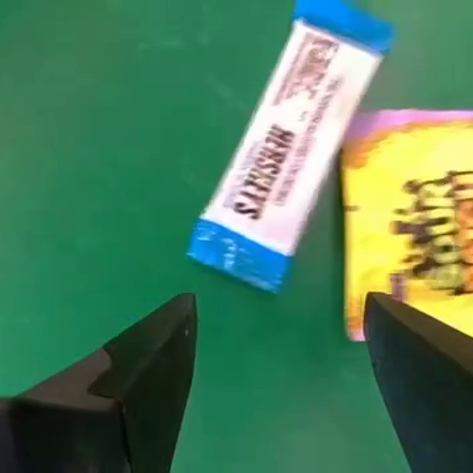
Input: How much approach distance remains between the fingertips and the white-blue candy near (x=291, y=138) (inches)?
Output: 1.7 in
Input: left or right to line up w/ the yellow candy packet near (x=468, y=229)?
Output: Right
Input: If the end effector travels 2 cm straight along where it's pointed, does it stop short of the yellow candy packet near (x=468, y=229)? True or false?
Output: True
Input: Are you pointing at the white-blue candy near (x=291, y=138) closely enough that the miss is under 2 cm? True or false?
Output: False
